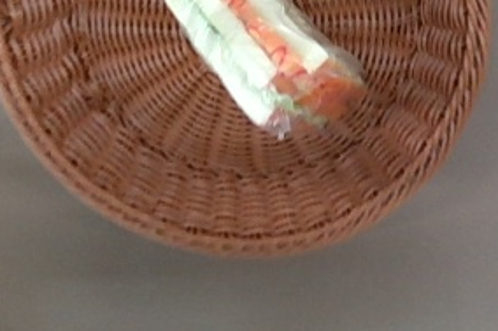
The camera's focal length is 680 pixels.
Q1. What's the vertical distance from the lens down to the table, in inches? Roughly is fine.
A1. The camera is at 17 inches.

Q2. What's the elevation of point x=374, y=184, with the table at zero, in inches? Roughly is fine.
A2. It's 2 inches up.

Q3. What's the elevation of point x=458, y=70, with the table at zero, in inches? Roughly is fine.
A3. Its height is 2 inches.

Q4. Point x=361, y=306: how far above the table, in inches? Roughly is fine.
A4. Its height is 0 inches.

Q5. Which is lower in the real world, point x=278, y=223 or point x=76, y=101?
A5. Point x=76, y=101 is lower.

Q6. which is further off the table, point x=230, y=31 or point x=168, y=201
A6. Point x=230, y=31 is higher.

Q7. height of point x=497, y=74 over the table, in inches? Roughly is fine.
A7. Its height is 0 inches.

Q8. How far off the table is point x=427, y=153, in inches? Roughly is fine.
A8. Its height is 2 inches.

